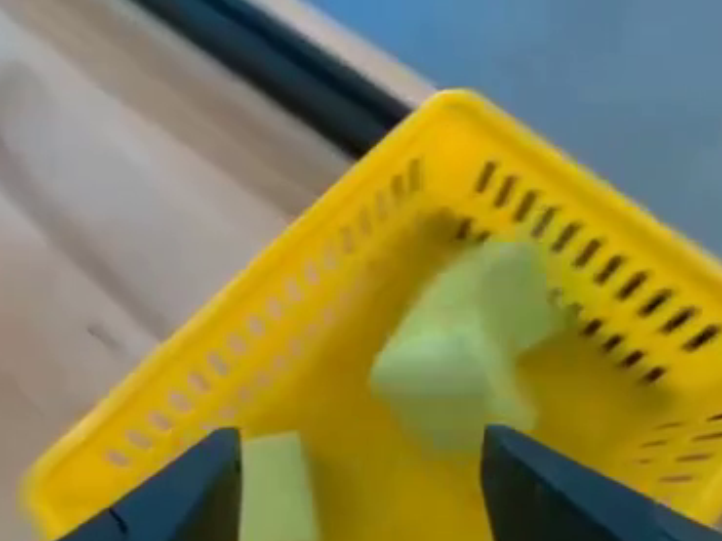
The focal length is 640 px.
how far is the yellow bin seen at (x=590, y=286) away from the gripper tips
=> Approximately 0.105 meters.
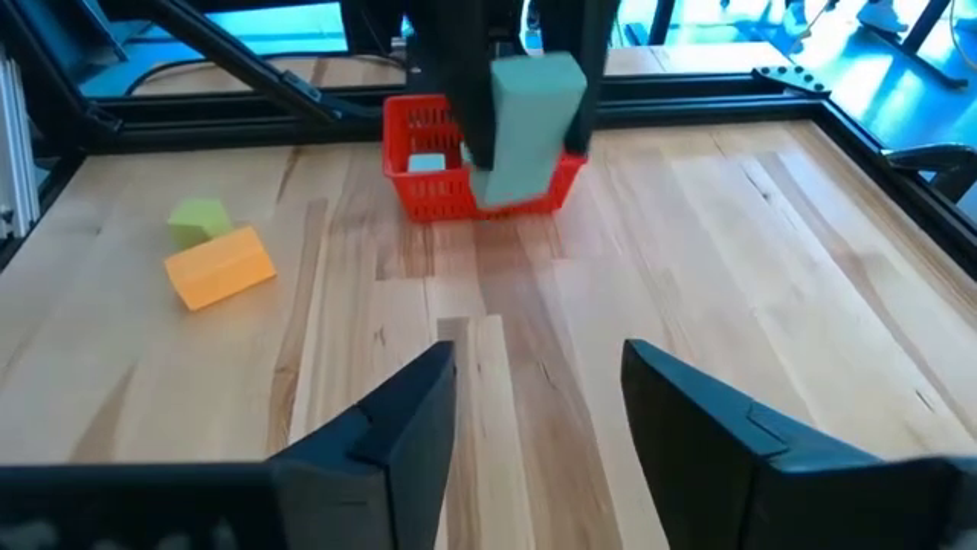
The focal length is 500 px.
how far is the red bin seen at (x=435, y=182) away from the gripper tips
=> Approximately 0.282 meters.
